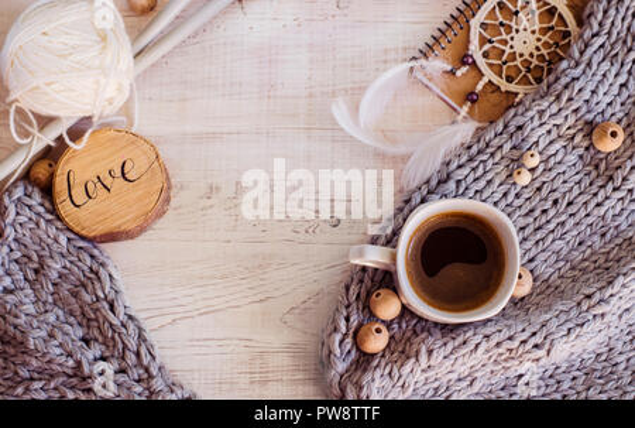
In the real scene, the white ceramic cup at (401, 250) and the wood slice tag at (110, 187) are separated by 21 cm, point to point.
A gripper closing on the wood slice tag needs an opening of about 8 cm.
The camera sees the white ceramic cup at a depth of 66 cm.
